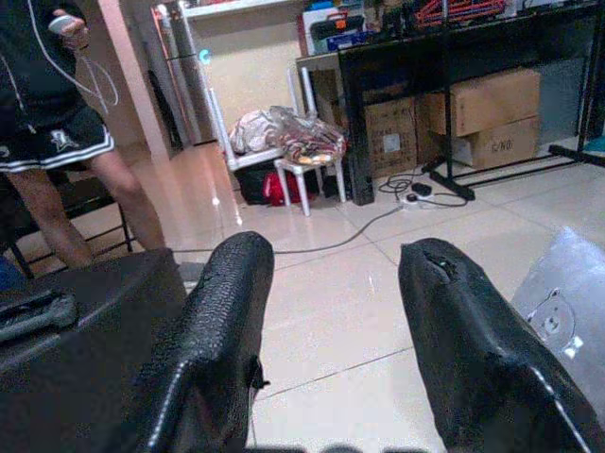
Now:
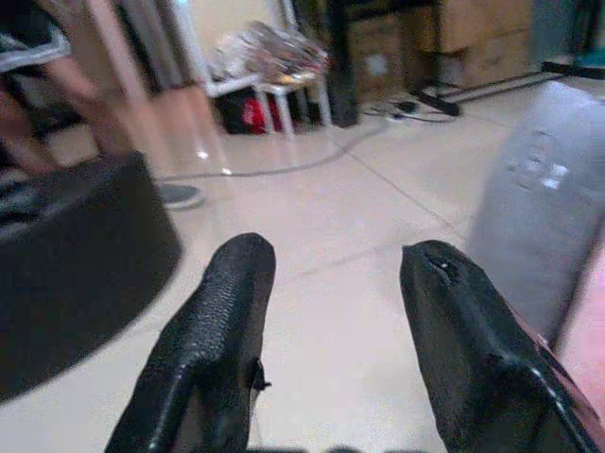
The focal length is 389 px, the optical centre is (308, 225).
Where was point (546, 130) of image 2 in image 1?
[560, 295]
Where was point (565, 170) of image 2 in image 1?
[580, 345]
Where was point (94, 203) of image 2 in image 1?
[124, 306]
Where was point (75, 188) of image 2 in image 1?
[108, 291]
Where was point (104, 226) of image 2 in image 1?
[132, 327]
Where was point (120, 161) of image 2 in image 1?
[150, 261]
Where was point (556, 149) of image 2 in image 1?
[570, 320]
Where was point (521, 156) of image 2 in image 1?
[536, 313]
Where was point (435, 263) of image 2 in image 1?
on the gripper
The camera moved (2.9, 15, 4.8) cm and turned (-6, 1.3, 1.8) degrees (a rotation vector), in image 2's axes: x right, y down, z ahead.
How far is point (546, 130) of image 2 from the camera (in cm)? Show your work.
Match in image 1: (560, 295)
Lens distortion: small
Without the rotation = (560, 295) rotated by (6, -1.3, -1.8) degrees = (546, 245)
Parallax in y = 245 - 130 = 115 px
Pixels from centre = 245 - 225 = 20 px
Depth = (focal length · move down - pixels from centre · move ahead) / parallax = (389 · 15 - 20 · 4.8) / 115 = (5835 - 96) / 115 = 5739 / 115 = 49.9 cm
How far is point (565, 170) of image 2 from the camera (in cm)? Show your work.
Match in image 1: (580, 345)
Lens distortion: small
Without the rotation = (580, 345) rotated by (6, -1.3, -1.8) degrees = (563, 292)
Parallax in y = 292 - 170 = 122 px
Pixels from centre = 292 - 225 = 67 px
Depth = (focal length · move down - pixels from centre · move ahead) / parallax = (389 · 15 - 67 · 4.8) / 122 = (5835 - 321.6) / 122 = 5513.4 / 122 = 45.2 cm
